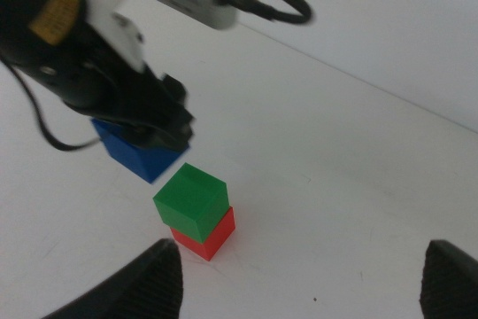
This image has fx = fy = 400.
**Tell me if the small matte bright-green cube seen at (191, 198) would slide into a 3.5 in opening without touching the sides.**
yes

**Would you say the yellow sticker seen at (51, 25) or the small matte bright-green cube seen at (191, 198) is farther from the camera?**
small matte bright-green cube

